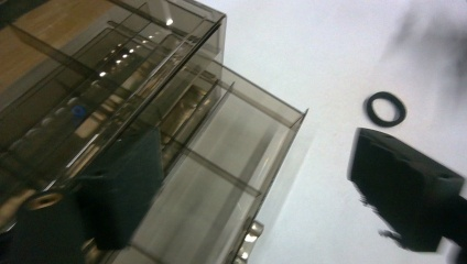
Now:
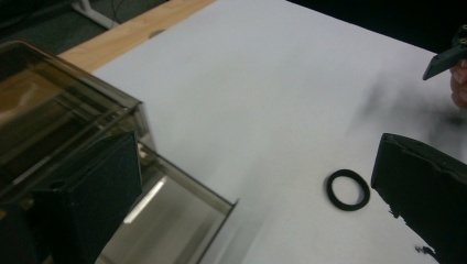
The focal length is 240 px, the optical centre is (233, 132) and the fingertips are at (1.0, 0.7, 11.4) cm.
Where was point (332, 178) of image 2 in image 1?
[371, 100]
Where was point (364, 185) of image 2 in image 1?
[399, 105]
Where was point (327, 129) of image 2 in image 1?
[364, 56]
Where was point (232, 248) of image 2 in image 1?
[290, 157]
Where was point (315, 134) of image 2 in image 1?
[353, 61]
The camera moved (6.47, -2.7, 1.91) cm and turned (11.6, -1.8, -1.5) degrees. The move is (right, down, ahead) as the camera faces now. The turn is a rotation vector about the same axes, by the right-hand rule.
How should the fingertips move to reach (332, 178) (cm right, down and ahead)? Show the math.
Match in image 1: (371, 100)
Lens distortion: small
Corrected for the turn = (371, 100) rotated by (-11.6, 1.8, 1.5) degrees = (381, 152)
Disparity in x = 381 - 332 = 49 px
Pixels from centre = 381 - 233 = 148 px
Depth = (focal length · move right - pixels from centre · move ahead) / disparity = (240 · 6.47 - 148 · 1.91) / 49 = (1552.8 - 282.68) / 49 = 1270.12 / 49 = 25.9 cm
Right of the camera = (x - centre x) · depth / focal length = (332 - 233) · 25.9 / 240 = 10.7 cm
Down from the camera = (y - centre y) · depth / focal length = (178 - 132) · 25.9 / 240 = 5.0 cm
From the fingertips = (right, down, depth) - fingertips = (10.7, 5.0, 25.9) - (1.0, 0.7, 11.4) = (9.7, 4.3, 14.5) cm
Would closing now pinch that exact spot? no
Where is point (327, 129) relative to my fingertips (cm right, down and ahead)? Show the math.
Match in image 1: (364, 56)
Lens distortion: small
Corrected for the turn = (364, 56) rotated by (-11.6, 1.8, 1.5) degrees = (370, 109)
Disparity in x = 370 - 327 = 43 px
Pixels from centre = 370 - 233 = 137 px
Depth = (focal length · move right - pixels from centre · move ahead) / disparity = (240 · 6.47 - 137 · 1.91) / 43 = (1552.8 - 261.67) / 43 = 1291.13 / 43 = 30.0 cm
Right of the camera = (x - centre x) · depth / focal length = (327 - 233) · 30.0 / 240 = 11.8 cm
Down from the camera = (y - centre y) · depth / focal length = (129 - 132) · 30.0 / 240 = -0.4 cm
From the fingertips = (right, down, depth) - fingertips = (11.8, -0.4, 30.0) - (1.0, 0.7, 11.4) = (10.8, -1.1, 18.6) cm
Would closing now pinch that exact spot? no
